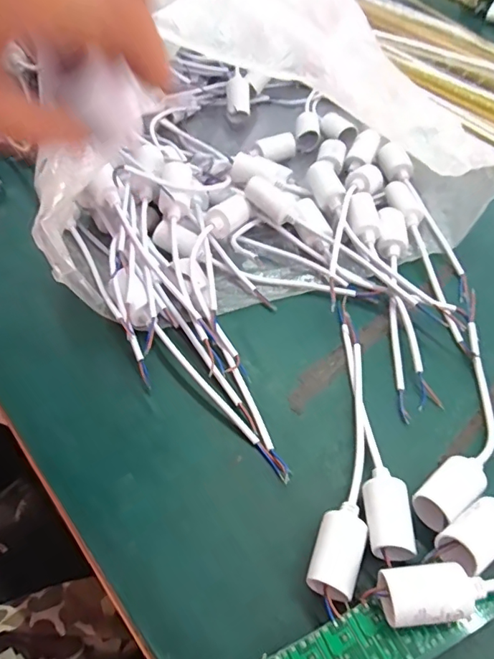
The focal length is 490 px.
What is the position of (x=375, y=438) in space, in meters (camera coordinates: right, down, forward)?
(0.089, 0.077, 0.338)

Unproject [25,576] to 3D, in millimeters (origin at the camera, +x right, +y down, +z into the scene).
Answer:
(-207, 232, 447)

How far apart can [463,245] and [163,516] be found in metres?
0.361

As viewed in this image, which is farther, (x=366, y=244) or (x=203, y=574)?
(x=366, y=244)

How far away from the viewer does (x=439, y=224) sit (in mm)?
488

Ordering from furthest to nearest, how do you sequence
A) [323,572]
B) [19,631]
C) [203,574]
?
[19,631] → [203,574] → [323,572]

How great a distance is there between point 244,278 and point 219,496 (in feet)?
0.660

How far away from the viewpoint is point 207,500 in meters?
0.323

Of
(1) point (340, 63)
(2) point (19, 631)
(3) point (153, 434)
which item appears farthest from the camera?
(1) point (340, 63)

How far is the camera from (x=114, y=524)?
0.313 meters

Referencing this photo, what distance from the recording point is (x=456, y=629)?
0.260 metres

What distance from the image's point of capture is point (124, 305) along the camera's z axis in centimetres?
39.0

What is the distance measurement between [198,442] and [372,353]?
0.157 m

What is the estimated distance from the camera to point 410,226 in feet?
1.555

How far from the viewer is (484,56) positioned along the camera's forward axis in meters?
0.697

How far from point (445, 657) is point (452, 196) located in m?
0.395

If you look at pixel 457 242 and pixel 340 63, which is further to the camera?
pixel 340 63

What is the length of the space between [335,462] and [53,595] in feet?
0.915

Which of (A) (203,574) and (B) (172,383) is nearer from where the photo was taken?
(A) (203,574)

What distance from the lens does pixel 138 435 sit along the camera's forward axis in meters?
0.348

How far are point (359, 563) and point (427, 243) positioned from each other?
308 millimetres

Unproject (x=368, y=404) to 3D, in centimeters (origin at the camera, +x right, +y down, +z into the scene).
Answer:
(9.0, 5.7, 36.1)

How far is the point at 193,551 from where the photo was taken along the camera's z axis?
30.5cm
